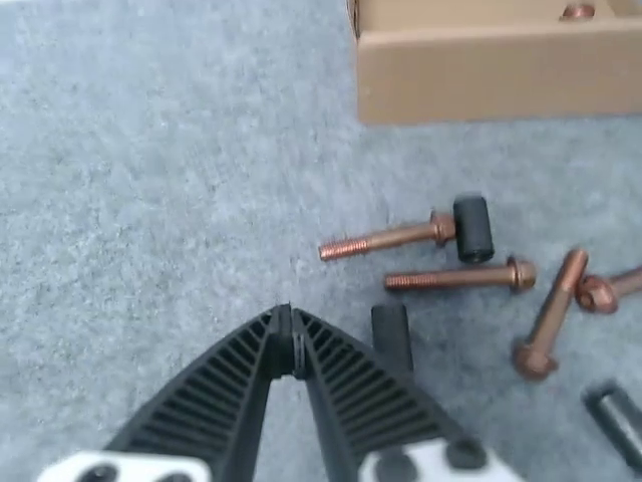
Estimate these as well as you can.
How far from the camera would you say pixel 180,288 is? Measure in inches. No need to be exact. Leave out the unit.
8
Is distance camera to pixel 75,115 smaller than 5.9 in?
No
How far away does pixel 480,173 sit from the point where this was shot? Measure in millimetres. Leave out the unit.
221
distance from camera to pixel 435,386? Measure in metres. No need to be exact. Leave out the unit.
0.20
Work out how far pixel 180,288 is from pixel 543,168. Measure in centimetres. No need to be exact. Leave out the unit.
18
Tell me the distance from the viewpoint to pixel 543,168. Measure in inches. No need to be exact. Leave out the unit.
9
